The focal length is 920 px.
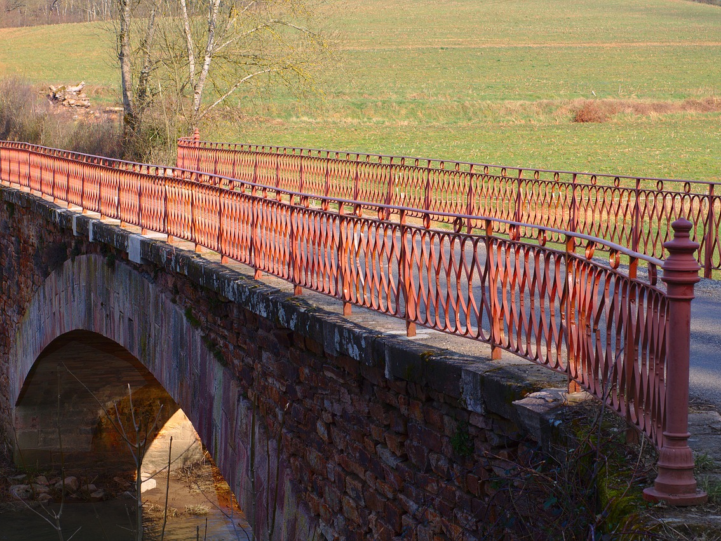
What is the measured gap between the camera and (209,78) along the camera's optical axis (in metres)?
26.1

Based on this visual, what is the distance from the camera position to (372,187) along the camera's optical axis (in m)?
15.6

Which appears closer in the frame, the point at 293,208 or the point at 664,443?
the point at 664,443

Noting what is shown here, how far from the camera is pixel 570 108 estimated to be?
46195 millimetres

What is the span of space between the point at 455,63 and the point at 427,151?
3344cm

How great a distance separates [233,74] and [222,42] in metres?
0.92

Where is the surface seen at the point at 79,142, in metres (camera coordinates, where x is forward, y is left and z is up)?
(26.14, 7.96, 3.61)

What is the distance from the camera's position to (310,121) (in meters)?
43.4

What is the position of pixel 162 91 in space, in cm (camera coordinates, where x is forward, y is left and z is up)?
(2480, 533, 480)

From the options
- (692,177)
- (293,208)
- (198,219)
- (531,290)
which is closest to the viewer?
(531,290)

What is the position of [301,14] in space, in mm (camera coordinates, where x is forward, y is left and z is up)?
(26769, 1718, 7451)

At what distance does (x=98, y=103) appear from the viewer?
43.6m

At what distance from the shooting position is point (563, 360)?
192 inches

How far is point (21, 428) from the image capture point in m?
16.7

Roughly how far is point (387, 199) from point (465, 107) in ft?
109

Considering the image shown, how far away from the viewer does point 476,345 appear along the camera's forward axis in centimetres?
532

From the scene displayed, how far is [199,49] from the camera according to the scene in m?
25.6

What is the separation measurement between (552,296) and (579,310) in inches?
7.2

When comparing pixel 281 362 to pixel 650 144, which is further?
pixel 650 144

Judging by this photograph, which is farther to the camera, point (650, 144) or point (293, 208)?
point (650, 144)

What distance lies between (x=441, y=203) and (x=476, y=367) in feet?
32.0

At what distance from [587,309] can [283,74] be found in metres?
22.8

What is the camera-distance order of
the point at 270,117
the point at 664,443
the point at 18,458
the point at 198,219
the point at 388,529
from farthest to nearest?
the point at 270,117 > the point at 18,458 > the point at 198,219 > the point at 388,529 > the point at 664,443
